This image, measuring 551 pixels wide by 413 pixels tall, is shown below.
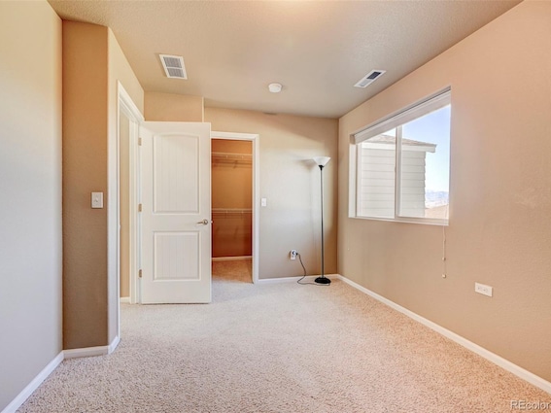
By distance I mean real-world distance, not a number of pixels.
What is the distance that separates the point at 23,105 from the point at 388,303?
3.57 metres

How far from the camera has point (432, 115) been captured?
100 inches

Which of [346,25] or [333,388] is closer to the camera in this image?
[333,388]

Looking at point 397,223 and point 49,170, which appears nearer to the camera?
point 49,170

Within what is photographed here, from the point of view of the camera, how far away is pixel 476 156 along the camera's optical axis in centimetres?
205

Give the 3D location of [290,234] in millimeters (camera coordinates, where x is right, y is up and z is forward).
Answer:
(204, -423, 3820)

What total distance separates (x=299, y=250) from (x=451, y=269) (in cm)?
197

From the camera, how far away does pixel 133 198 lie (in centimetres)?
275

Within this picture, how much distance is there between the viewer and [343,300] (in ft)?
10.1

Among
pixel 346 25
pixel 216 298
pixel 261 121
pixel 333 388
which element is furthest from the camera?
pixel 261 121

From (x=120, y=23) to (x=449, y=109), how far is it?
2.80m

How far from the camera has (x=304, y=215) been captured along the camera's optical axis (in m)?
3.88

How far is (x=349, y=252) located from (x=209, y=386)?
267 centimetres

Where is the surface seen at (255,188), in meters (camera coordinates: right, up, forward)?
(-0.31, 0.27, 3.65)

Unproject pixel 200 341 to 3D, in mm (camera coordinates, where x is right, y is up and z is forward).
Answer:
(-629, -1123, 2075)

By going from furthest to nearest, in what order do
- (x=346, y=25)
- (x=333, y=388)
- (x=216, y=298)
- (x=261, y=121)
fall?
(x=261, y=121)
(x=216, y=298)
(x=346, y=25)
(x=333, y=388)

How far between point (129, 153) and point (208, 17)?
1.67 meters

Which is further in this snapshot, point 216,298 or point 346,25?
point 216,298

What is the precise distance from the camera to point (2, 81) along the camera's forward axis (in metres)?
1.24

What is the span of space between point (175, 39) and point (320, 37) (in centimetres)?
116

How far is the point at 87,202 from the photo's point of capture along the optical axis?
5.92 feet

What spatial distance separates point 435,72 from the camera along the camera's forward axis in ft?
7.75

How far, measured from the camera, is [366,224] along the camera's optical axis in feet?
11.1
